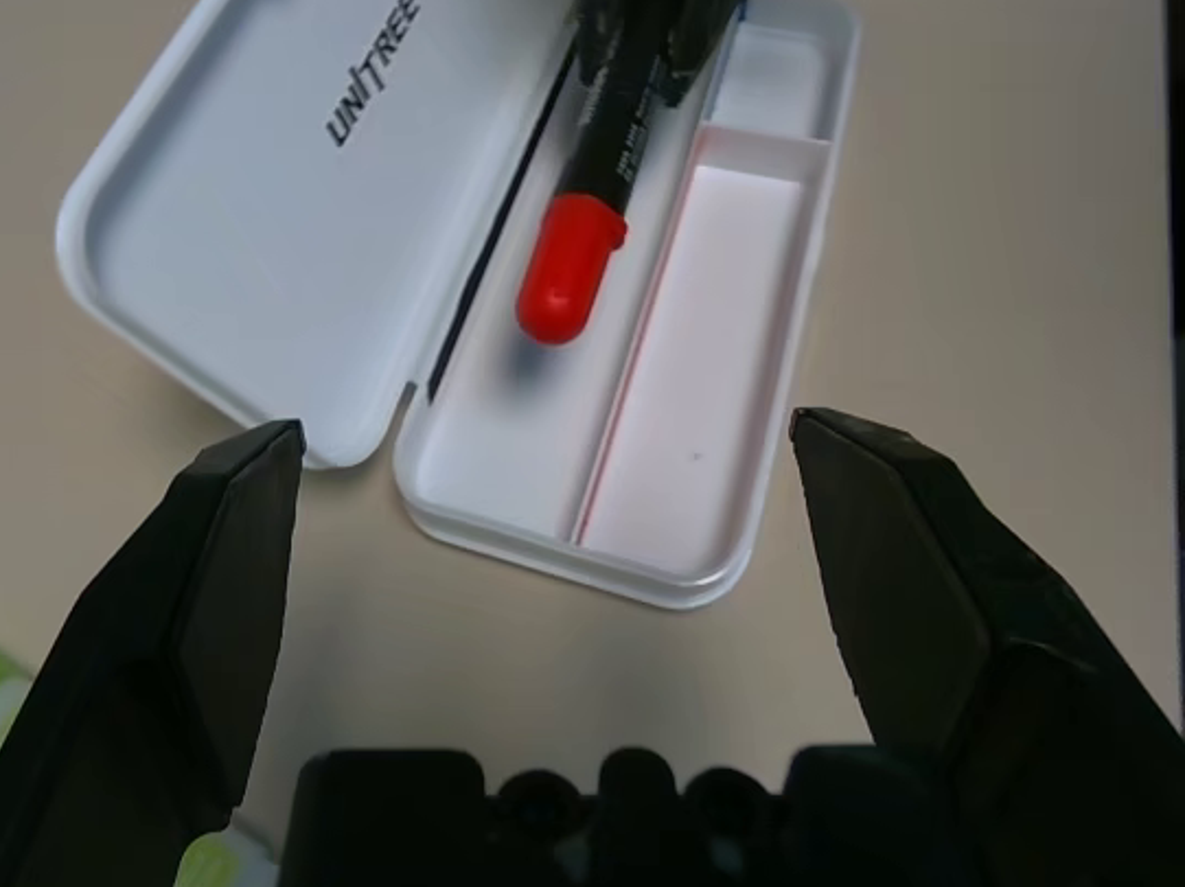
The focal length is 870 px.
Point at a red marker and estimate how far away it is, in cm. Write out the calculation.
Position in the image: (583, 224)
Opposite edges: (578, 136), (640, 158)
Size in the image = √((640 − 578)² + (158 − 136)²) = 66 px
Real size ≈ 1.6 cm
Distance = focal length × real size ÷ size in the image = 870 × 1.6 ÷ 66 = 21.1 cm
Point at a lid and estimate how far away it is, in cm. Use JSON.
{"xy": [277, 217], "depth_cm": 18.9}
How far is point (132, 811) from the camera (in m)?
0.08
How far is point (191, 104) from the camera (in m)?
0.17
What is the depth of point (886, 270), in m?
0.24
